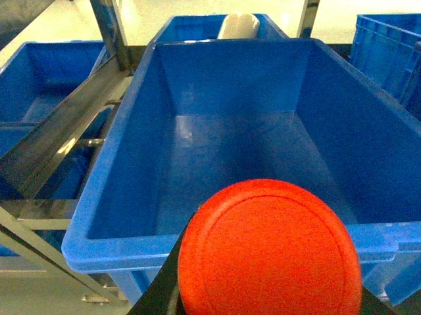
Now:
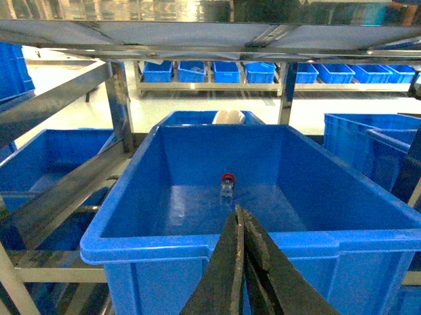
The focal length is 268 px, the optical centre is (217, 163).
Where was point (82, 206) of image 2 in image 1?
[82, 139]
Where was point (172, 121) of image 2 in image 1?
[171, 31]
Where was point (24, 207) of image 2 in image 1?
[11, 152]
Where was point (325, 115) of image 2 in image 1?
[359, 17]
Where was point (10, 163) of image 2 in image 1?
out of view
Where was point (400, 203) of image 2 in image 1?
out of view
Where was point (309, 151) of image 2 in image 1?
[344, 79]
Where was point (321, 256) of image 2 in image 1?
[373, 260]
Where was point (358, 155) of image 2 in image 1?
[394, 73]
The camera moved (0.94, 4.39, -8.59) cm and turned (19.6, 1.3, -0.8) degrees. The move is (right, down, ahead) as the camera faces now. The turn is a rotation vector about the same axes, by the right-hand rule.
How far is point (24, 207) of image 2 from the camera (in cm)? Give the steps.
Same point in image 1: (11, 152)
Lens distortion: small
Corrected for the turn = (11, 152) rotated by (-19.6, -1.3, 0.8) degrees = (-9, 244)
Shift in y = 244 − 207 = 37 px
Pixels from centre = 244 − 163 = 81 px
Depth = (focal length × move down − pixels from centre × move ahead) ÷ shift = (268 × 4.39 − 81 × (-8.59)) ÷ 37 = (1176.52 − (-695.79)) ÷ 37 = 1872.31 ÷ 37 = 50.6 cm
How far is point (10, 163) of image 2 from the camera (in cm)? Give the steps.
Same point in image 1: out of view, so can't triangulate
Estimated depth ≈ 98.6 cm
